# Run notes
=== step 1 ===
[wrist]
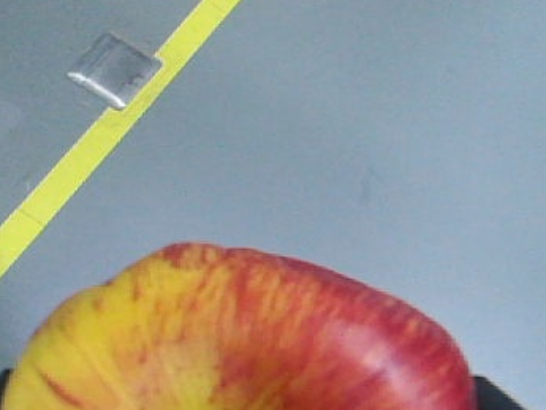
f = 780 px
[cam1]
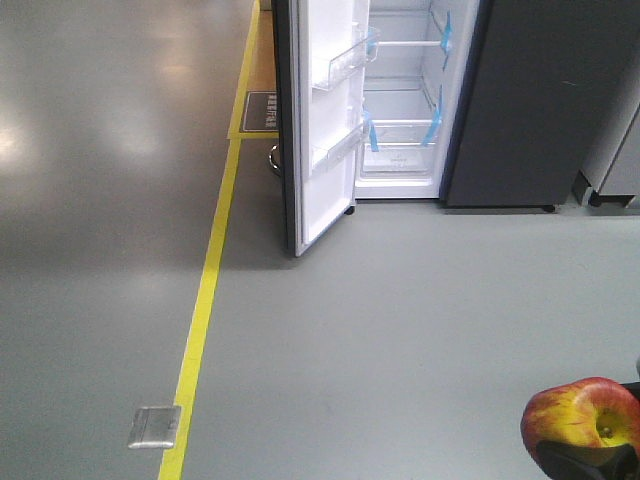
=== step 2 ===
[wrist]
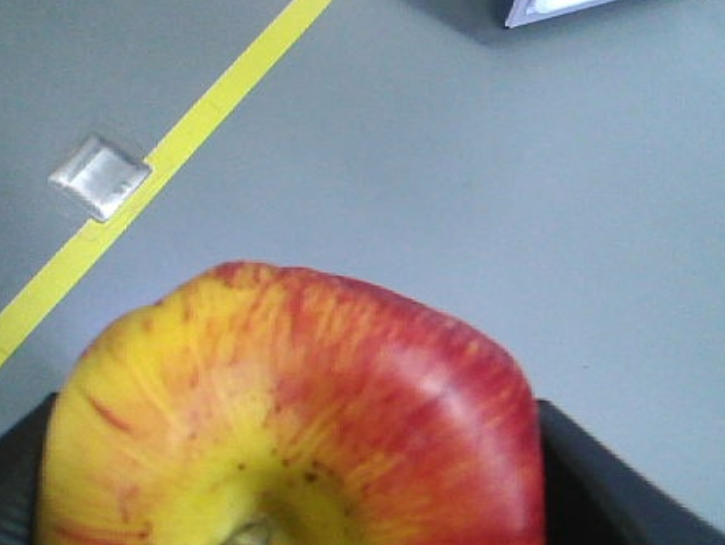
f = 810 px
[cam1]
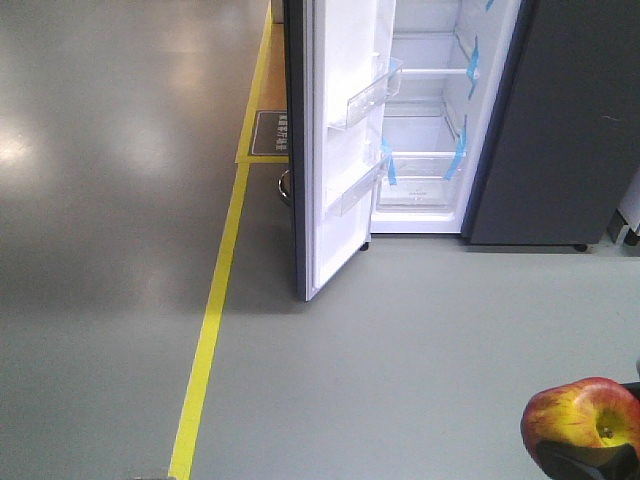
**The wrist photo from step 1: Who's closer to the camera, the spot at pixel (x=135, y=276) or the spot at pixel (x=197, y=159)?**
It's the spot at pixel (x=135, y=276).

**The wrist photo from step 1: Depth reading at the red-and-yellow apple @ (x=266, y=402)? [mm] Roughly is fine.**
Maybe 95 mm.

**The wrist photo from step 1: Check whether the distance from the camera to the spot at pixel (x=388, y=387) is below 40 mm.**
No

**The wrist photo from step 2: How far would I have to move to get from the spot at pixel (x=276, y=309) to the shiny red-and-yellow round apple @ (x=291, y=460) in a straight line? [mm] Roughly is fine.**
I get 19 mm.

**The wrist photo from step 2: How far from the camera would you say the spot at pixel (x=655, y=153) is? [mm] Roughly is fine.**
About 1304 mm.

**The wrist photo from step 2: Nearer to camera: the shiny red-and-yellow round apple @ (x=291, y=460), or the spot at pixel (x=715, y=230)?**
It looks like the shiny red-and-yellow round apple @ (x=291, y=460) is nearer.

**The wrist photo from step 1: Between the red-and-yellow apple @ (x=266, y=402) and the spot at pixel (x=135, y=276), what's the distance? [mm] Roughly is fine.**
Estimated: 28 mm.

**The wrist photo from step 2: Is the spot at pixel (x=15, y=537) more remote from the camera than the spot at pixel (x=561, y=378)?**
No

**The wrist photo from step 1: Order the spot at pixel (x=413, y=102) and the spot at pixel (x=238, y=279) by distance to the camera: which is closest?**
The spot at pixel (x=238, y=279) is nearer the lens.

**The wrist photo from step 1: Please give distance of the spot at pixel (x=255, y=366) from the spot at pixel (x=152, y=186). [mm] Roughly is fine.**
~1139 mm

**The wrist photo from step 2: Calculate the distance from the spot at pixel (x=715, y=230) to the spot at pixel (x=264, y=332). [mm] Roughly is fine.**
Around 1280 mm, point to point.

